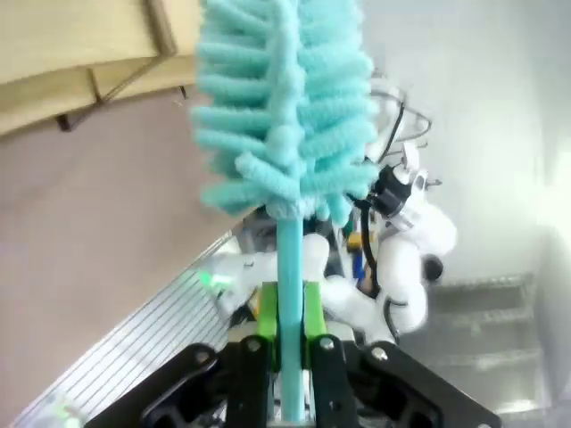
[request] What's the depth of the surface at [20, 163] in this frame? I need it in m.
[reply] Roughly 0.460 m.
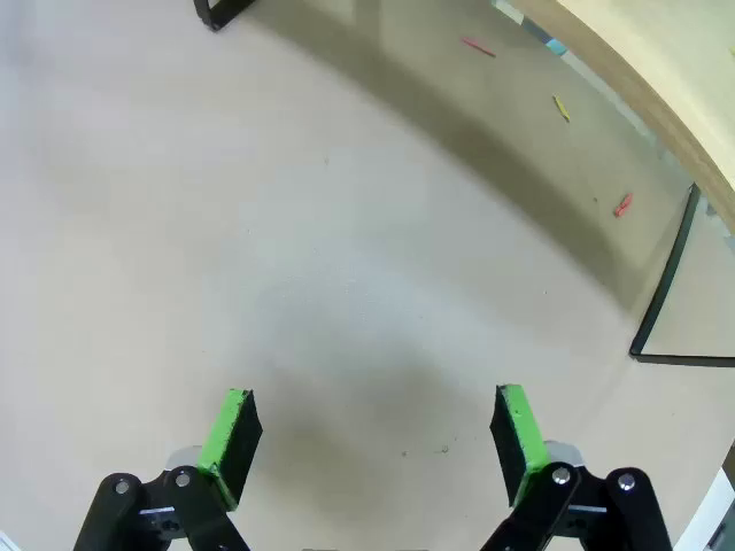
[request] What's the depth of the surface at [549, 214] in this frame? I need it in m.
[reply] Roughly 0.273 m.
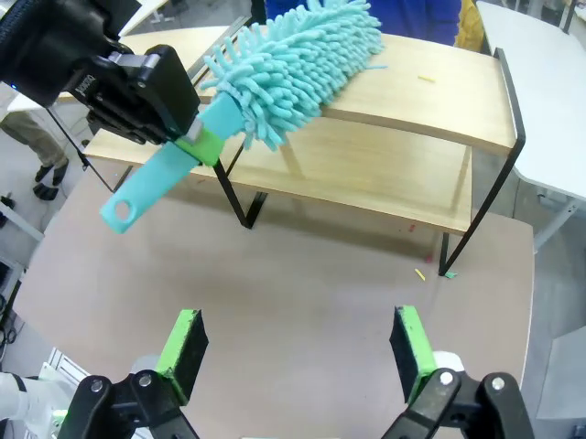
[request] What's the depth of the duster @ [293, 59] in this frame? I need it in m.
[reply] Roughly 0.284 m.
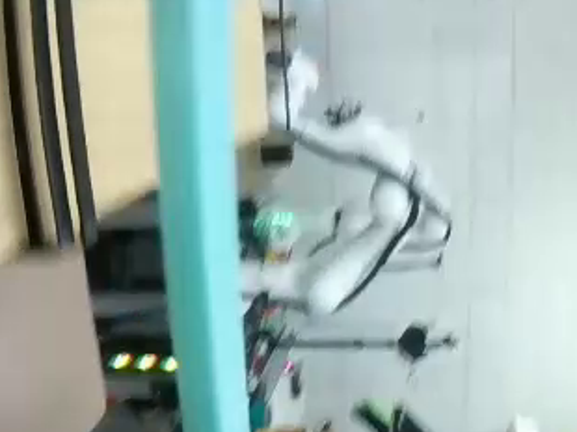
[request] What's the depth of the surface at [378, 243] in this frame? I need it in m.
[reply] Roughly 1.845 m.
